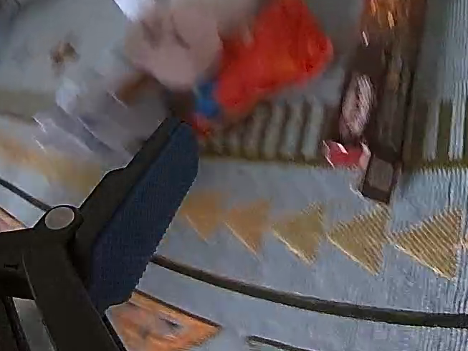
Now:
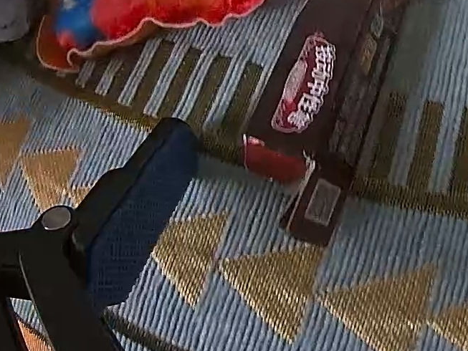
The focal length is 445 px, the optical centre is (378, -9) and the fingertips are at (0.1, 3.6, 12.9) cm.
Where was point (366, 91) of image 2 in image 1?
[398, 102]
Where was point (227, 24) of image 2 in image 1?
[305, 84]
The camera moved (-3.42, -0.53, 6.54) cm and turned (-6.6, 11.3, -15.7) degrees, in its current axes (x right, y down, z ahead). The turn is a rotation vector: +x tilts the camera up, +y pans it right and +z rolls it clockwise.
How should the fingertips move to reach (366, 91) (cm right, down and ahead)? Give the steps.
Match in image 1: (398, 102)
Lens distortion: small
With the camera's turn undone = (398, 102) rotated by (6.6, -11.3, 15.7) degrees = (287, 40)
Parallax in x = 287 - 366 = -79 px
Pixels from centre = 287 - 378 = -91 px
Depth = (focal length * move right - pixels from centre * move ahead) / parallax = (445 * (-3.42) - (-91) * 6.54) / (-79) = (-1521.9 - (-595.14)) / (-79) = -926.76 / (-79) = 11.7 cm
Right of the camera = (x - centre x) * depth / focal length = (366 - 378) * 11.7 / 445 = -0.3 cm
Down from the camera = (y - centre y) * depth / focal length = (91 - (-9)) * 11.7 / 445 = 2.6 cm
Offset = (right, down, depth) - fingertips = (-0.3, 2.6, 11.7) - (0.1, 3.6, 12.9) = (-0.4, -1.0, -1.2) cm
If I closed now, would that point be between the fingertips? maybe
